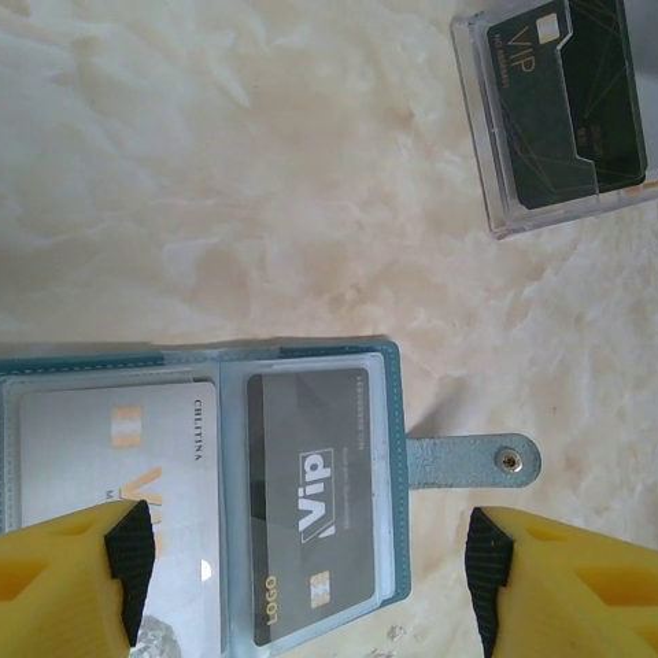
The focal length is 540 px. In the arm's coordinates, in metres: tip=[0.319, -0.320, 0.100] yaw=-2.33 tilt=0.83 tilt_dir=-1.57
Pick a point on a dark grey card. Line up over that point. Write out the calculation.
Dark grey card: at (310, 466)
Where the gripper would land: (149, 471)
Gap right in the image ≈ 0.057 m
Gap up in the image ≈ -0.004 m
Image right, in the arm's axes = (cos(yaw), sin(yaw)) = (cos(-2.33), sin(-2.33)) = (-0.688, -0.725)
Image up, in the arm's axes = (-sin(yaw), cos(yaw)) = (0.725, -0.688)
Move = gap right · image right + gap up · image up = 0.057 · (-0.688, -0.725) + (-0.004) · (0.725, -0.688) = (-0.042, -0.039) m
New position = tip + move = (0.319, -0.320) + (-0.042, -0.039) = (0.277, -0.359) m
Distance to move = √((-0.042)² + (-0.039)²) = 0.057 m
Already lined up (within 0.02 m)? 0.057 ≥ 0.02, so no
